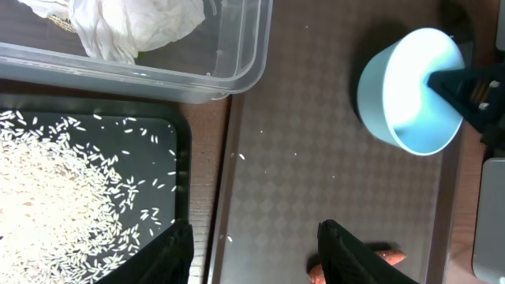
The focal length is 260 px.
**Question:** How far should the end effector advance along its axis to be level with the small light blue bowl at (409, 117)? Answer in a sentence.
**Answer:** Depth-wise, along the approach, the small light blue bowl at (409, 117) lies in front of the fingers by 205 millimetres.

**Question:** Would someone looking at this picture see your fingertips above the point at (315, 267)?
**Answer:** Yes.

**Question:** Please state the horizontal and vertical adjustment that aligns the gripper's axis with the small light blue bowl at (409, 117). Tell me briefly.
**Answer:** You'd move 178 millimetres to the right and 31 millimetres down.

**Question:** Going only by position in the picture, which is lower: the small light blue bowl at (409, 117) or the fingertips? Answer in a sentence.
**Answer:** The fingertips are lower in the picture.

